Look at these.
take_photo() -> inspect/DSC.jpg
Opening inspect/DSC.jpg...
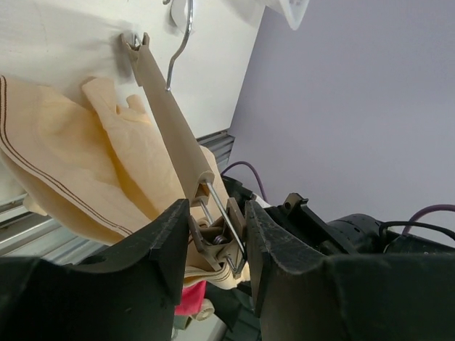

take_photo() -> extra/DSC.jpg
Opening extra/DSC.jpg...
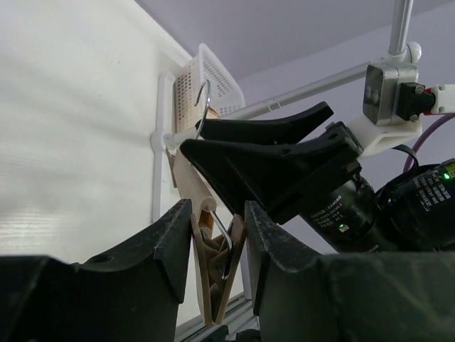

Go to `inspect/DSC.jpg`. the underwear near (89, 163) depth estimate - 0.24 metres
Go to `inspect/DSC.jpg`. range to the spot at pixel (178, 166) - 0.17 metres
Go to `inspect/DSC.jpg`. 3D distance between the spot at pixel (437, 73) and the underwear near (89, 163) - 0.72 metres
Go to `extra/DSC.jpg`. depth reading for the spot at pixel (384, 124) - 0.20 metres
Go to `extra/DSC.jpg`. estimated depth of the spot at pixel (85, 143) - 0.42 metres
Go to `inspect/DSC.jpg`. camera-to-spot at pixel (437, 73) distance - 0.61 metres
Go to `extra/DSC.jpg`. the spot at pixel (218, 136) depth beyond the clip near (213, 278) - 0.12 metres
